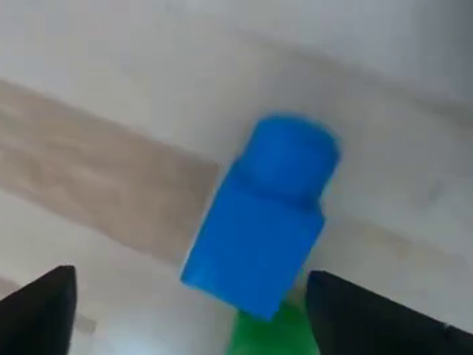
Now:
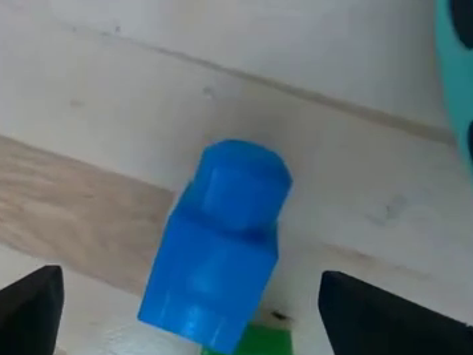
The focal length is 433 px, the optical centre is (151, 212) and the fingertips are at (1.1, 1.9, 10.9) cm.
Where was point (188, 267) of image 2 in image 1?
[234, 232]
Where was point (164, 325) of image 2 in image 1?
[205, 287]
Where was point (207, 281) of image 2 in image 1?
[252, 247]
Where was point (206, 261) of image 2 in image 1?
[253, 227]
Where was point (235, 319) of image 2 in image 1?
[275, 288]
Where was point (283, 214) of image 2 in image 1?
[329, 189]
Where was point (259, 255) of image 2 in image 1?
[305, 227]
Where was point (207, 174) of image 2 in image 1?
[262, 142]
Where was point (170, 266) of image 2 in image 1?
[218, 229]
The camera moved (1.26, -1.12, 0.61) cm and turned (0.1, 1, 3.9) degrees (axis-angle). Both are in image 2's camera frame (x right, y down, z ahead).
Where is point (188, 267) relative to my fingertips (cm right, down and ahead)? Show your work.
Same point in image 1: (234, 232)
Lens distortion: small
With the camera's turn undone = (234, 232) rotated by (-0.1, -1, -3.9) degrees = (227, 227)
Shift in y = 227 - 267 = -40 px
Pixels from centre = 227 - 212 = 15 px
Depth = (focal length × move down - pixels from centre × move ahead) / shift = (433 × (-1.12) - 15 × 0.61) / (-40) = (-484.96 - 9.15) / (-40) = -494.11 / (-40) = 12.4 cm
Right of the camera = (x - centre x) × depth / focal length = (188 - 151) × 12.4 / 433 = 1.1 cm
Down from the camera = (y - centre y) × depth / focal length = (267 - 212) × 12.4 / 433 = 1.6 cm
From the fingertips = (right, down, depth) - fingertips = (1.1, 1.6, 12.4) - (1.1, 1.9, 10.9) = (0.0, -0.3, 1.5) cm
Is that point where the fingertips would close? maybe
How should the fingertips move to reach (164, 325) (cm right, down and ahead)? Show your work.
Same point in image 1: (205, 287)
Lens distortion: small
With the camera's turn undone = (205, 287) rotated by (-0.1, -1, -3.9) degrees = (202, 284)
Shift in y = 284 - 325 = -41 px
Pixels from centre = 284 - 212 = 72 px
Depth = (focal length × move down - pixels from centre × move ahead) / shift = (433 × (-1.12) - 72 × 0.61) / (-41) = (-484.96 - 43.92) / (-41) = -528.88 / (-41) = 12.9 cm
Right of the camera = (x - centre x) × depth / focal length = (164 - 151) × 12.9 / 433 = 0.4 cm
Down from the camera = (y - centre y) × depth / focal length = (325 - 212) × 12.9 / 433 = 3.4 cm
From the fingertips = (right, down, depth) - fingertips = (0.4, 3.4, 12.9) - (1.1, 1.9, 10.9) = (-0.7, 1.5, 2.0) cm
Is that point where the fingertips would close? no
